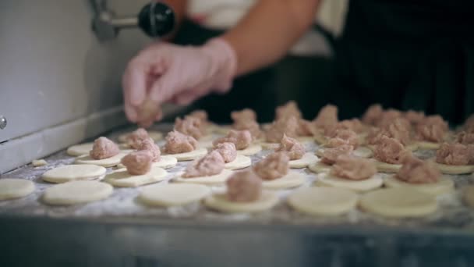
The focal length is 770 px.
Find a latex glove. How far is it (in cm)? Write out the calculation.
Location: (175, 76)
Edges: (124, 95), (235, 55)
Size in pixels = sqrt((235 - 124)^2 + (95 - 55)^2) = 118 px
True size: about 15.0 cm
Distance from the camera = focal length * true size / size in pixels = 770 * 15.0 / 118 = 97.9 cm
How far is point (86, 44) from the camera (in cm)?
92.2
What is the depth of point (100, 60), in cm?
95.3
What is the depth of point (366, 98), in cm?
107.9
